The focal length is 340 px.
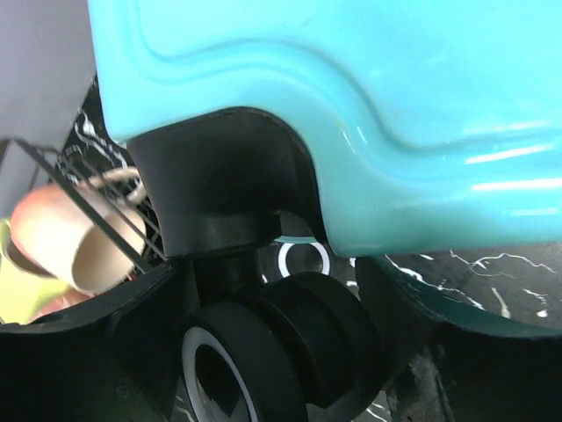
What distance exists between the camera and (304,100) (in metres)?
0.085

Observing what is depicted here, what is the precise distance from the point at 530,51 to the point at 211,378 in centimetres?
11.2

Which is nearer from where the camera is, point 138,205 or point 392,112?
point 392,112

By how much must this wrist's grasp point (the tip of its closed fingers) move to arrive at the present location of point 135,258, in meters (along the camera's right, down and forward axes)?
(-0.107, 0.013, 0.104)

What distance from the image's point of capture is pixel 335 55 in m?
0.081

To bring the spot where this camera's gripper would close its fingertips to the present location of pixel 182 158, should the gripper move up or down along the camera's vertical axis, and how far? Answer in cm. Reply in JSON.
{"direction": "up", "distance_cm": 3.6}

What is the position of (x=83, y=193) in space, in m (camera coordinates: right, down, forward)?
(-0.184, -0.019, 0.315)

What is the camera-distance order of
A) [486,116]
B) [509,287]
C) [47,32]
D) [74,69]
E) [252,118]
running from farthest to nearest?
[74,69]
[47,32]
[509,287]
[252,118]
[486,116]

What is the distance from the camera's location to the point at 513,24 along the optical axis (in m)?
0.069

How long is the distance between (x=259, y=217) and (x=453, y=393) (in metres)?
0.067

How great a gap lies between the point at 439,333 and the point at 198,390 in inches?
2.89

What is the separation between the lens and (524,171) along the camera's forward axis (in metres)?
0.072

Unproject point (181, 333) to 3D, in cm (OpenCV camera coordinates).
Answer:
(-3.1, 3.7, 10.5)

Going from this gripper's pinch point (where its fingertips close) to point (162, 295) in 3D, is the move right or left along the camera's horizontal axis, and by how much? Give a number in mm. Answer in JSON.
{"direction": "left", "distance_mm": 35}

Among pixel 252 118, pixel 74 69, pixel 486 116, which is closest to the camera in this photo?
pixel 486 116

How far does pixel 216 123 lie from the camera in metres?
0.097

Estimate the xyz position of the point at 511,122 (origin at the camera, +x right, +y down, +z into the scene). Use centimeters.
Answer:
(4.8, -1.9, 7.1)

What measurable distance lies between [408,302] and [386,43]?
0.213 feet

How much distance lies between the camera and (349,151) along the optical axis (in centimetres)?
8.3

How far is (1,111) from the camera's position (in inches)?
13.54

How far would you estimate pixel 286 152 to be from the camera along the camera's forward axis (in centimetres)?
9.2

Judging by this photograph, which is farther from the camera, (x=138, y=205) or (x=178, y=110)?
(x=138, y=205)

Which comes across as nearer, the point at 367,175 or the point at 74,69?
the point at 367,175

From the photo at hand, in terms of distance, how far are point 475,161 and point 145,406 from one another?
0.105 meters

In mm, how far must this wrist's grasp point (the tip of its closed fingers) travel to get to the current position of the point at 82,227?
222

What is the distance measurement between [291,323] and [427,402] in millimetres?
38

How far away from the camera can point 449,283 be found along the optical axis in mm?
290
